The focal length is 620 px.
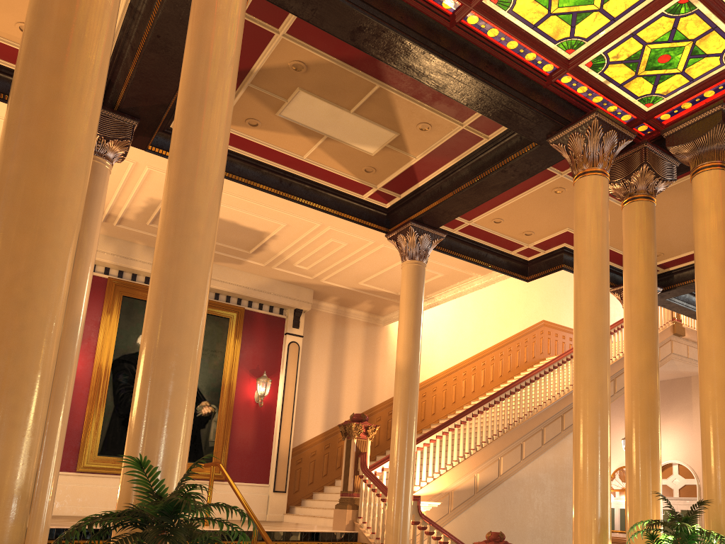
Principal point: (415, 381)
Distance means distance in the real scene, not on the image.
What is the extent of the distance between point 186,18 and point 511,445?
8418 mm

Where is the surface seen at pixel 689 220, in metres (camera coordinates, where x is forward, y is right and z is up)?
(9.02, 4.05, 2.36)

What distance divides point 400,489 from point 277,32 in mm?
5434

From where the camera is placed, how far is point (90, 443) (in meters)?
10.5

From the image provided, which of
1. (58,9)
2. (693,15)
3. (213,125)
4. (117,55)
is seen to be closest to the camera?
(58,9)

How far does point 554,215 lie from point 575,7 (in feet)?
12.8

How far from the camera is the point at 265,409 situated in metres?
12.4

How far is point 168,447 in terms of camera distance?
3494 mm

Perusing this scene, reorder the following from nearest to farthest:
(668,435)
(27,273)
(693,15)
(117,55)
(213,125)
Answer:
(27,273)
(213,125)
(693,15)
(117,55)
(668,435)

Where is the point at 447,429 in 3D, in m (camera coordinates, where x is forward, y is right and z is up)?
(10.50, 0.63, -0.82)

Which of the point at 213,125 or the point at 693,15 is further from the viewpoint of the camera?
the point at 693,15

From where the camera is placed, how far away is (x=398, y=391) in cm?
852

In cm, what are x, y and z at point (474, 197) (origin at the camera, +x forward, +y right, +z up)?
(803, 79, 240)

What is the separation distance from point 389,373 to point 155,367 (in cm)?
1112

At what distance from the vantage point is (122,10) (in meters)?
5.53

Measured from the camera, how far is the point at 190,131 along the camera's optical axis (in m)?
3.84

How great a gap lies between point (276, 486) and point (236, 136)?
7.00 m

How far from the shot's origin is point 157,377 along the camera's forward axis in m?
3.53

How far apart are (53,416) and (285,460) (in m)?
6.66

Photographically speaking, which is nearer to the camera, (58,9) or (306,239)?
(58,9)

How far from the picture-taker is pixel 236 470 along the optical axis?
11931 millimetres

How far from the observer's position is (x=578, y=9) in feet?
17.4
